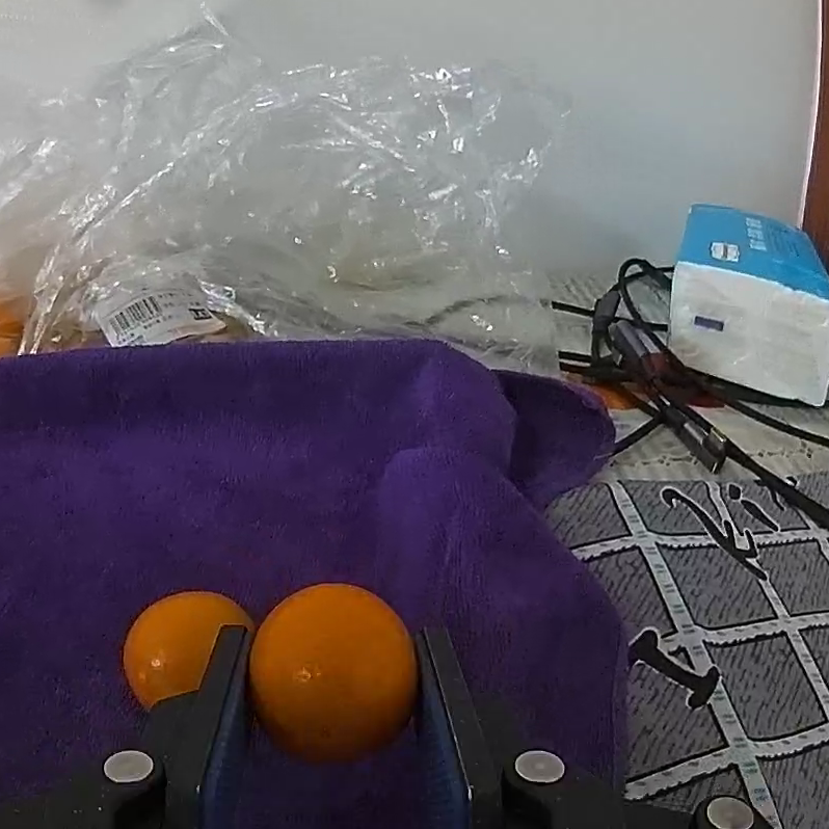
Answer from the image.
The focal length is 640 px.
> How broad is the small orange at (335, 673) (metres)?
Looks like 0.028m.
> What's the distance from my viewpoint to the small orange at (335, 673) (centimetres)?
The camera is 9.9cm from the small orange at (335, 673).
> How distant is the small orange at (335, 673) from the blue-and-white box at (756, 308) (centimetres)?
About 26.3cm, straight-line.
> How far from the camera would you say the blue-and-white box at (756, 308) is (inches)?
9.4in.
